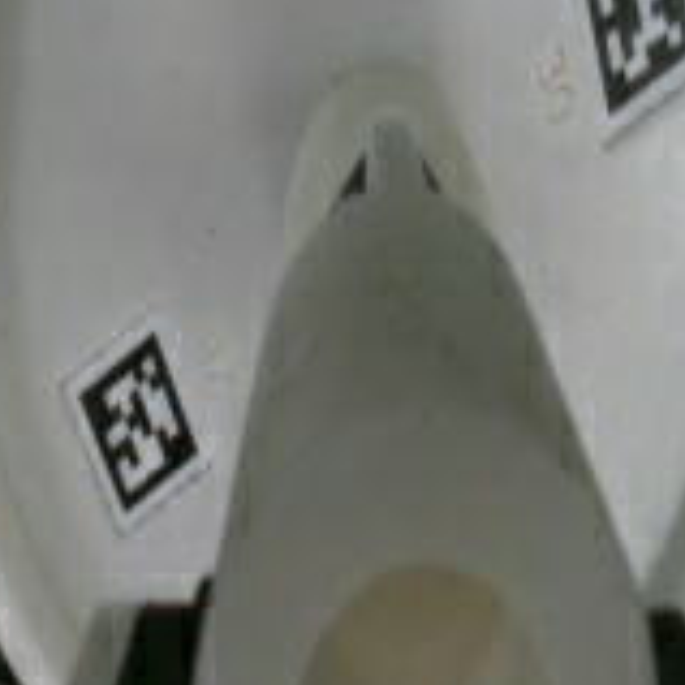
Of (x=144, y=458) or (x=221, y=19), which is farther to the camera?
(x=144, y=458)

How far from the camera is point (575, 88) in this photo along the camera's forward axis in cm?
14.7

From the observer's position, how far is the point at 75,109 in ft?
0.480

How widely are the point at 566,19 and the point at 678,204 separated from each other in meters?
0.037

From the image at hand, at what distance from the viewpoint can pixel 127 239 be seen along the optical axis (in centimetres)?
15.3

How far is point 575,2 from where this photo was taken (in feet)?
0.470

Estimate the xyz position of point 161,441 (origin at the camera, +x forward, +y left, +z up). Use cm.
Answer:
(16.3, 4.3, -1.3)

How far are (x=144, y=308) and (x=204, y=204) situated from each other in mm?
20

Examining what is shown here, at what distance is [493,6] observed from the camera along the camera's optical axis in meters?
0.143

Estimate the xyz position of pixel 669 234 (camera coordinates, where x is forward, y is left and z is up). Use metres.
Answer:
(0.154, -0.075, 0.014)

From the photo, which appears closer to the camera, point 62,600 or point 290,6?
point 290,6

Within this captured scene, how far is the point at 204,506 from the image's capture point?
167mm

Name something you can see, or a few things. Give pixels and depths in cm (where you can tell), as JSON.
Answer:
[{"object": "disc", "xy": [131, 75], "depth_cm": 14.5}, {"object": "post", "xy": [411, 376]}]

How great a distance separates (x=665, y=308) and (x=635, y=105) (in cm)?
2.9

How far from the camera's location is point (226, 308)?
157 mm

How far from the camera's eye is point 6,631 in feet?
0.513

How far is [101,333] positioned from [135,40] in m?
0.039
